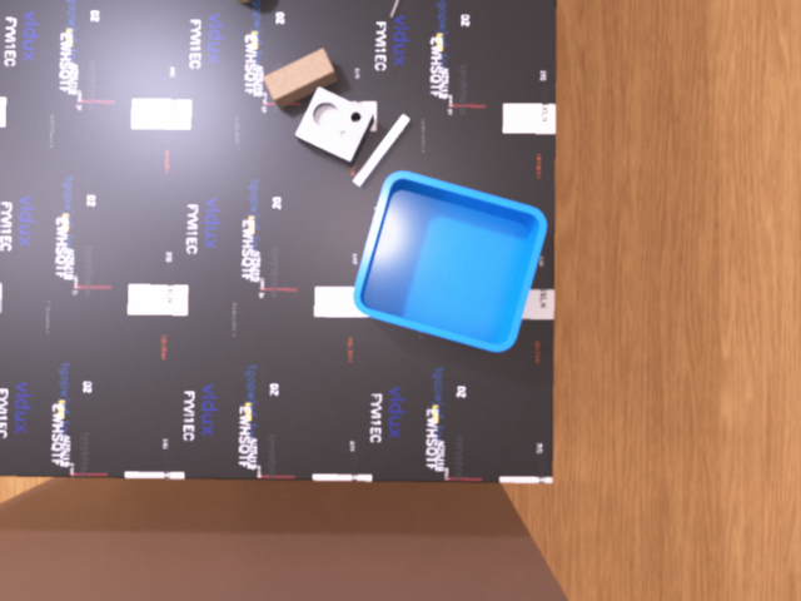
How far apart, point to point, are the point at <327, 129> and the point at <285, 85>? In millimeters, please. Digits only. 66
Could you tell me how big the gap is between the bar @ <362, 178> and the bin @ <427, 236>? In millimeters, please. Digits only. 28
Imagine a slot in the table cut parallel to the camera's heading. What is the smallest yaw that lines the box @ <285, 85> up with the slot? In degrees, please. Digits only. 68
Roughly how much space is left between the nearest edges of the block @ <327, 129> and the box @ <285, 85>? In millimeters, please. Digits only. 8
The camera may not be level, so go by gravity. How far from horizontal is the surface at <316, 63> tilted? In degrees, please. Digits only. 0
